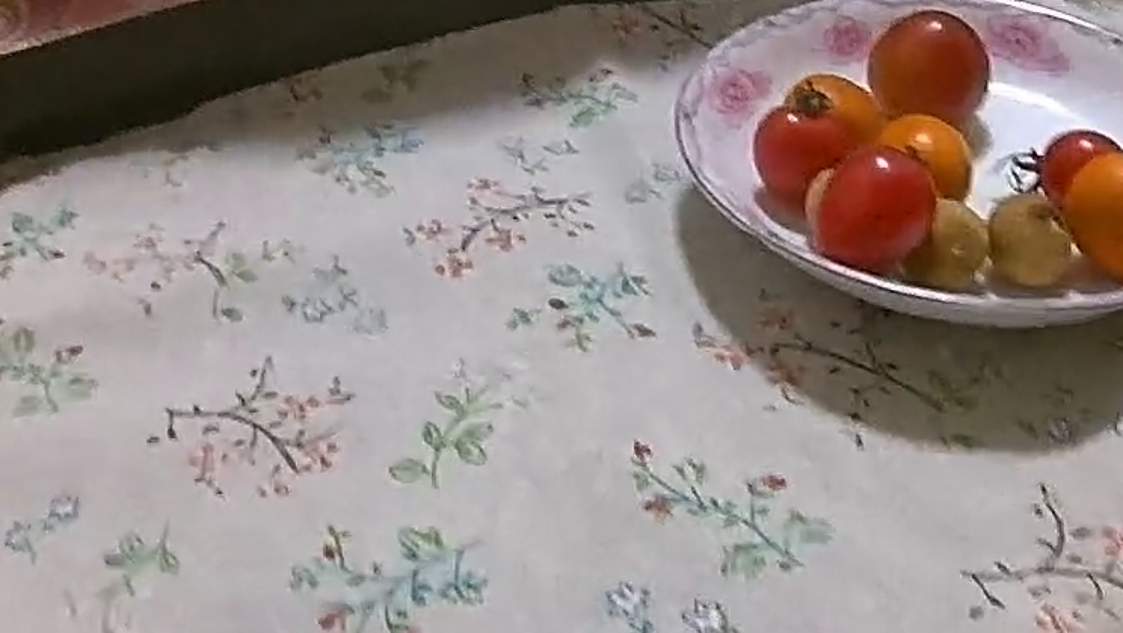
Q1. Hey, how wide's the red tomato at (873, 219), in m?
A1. 0.029 m

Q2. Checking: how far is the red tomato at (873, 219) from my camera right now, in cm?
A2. The camera is 27.7 cm from the red tomato at (873, 219).

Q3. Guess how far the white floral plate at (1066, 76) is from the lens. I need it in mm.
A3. Looks like 367 mm.

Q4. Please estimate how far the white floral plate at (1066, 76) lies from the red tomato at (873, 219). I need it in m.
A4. My estimate is 0.152 m.

